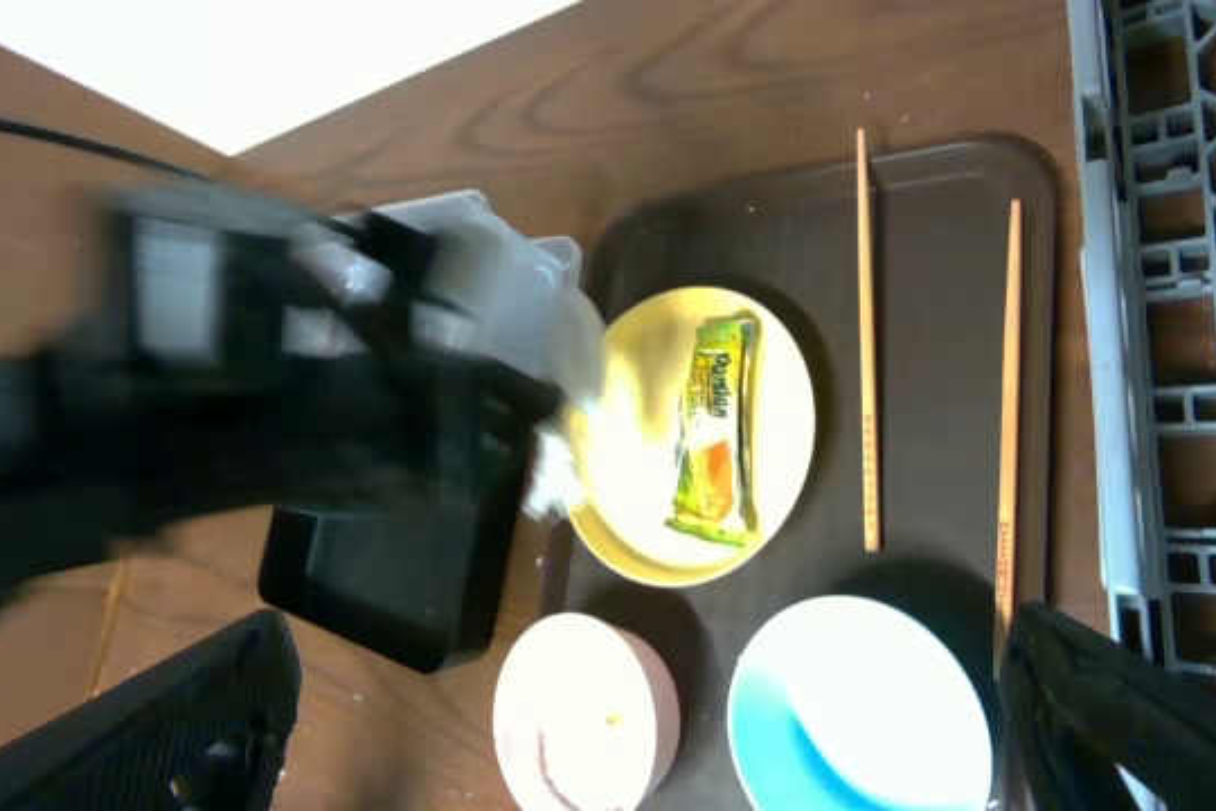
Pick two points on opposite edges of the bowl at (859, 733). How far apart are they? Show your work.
Physical size ≈ 11.7 cm
Opposite edges: (728, 703), (980, 703)
Size in the image = 980 - 728 = 252 px
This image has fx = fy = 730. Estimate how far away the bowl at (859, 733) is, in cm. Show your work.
Distance = focal length · physical size / size in the image = 730 · 11.7 / 252 = 33.9 cm
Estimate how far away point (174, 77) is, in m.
0.832
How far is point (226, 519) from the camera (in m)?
0.789
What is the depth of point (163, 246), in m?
0.240
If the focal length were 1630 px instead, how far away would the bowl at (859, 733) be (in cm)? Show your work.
Distance = focal length · physical size / size in the image = 1630 · 11.7 / 252 = 75.7 cm
